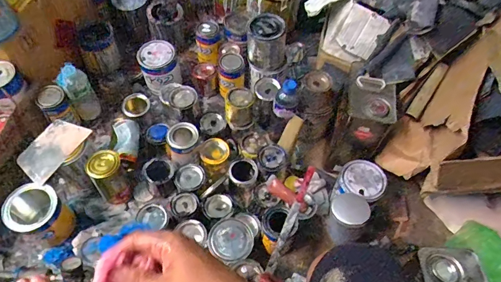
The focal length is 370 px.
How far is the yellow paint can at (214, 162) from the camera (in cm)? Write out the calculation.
Edges: (214, 137), (214, 181)
True size ≈ 11.2 cm
Size in pixels = 181 − 137 = 44 px
Depth = focal length × true size / size in pixels = 370 × 11.2 / 44 = 94.2 cm
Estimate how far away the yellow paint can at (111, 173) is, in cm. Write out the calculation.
Edges: (98, 151), (120, 203)
True size ≈ 13.5 cm
Size in pixels = √((120 − 98)² + (203 − 151)²) = 56 px
Depth = focal length × true size / size in pixels = 370 × 13.5 / 56 = 89.2 cm
